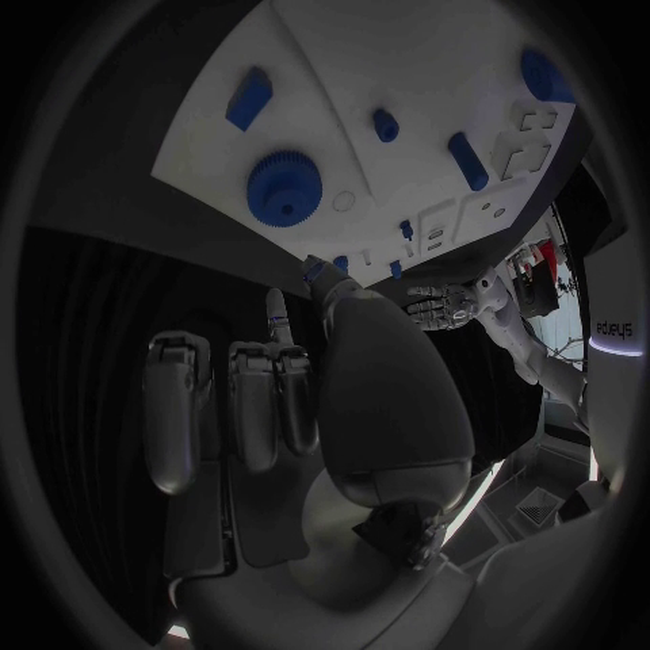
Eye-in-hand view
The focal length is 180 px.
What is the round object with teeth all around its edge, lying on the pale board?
A gear

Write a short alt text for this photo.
A fisheye view past a robot hand toward a white board holding blue parts, with another robot hand nearby.

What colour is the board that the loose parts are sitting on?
White or light grey

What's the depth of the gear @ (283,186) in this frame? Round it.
0.11 m

